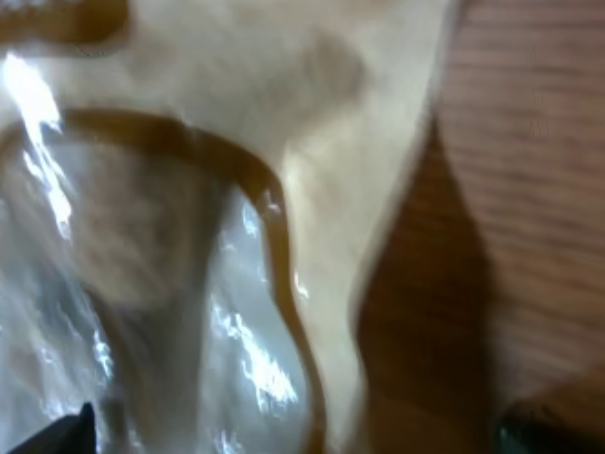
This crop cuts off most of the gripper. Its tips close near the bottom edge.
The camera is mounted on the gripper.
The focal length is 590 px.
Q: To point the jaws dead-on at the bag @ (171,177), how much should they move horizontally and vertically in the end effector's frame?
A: 1.9cm to the left and 4.0cm up
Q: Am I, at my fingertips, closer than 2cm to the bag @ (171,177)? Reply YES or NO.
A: NO
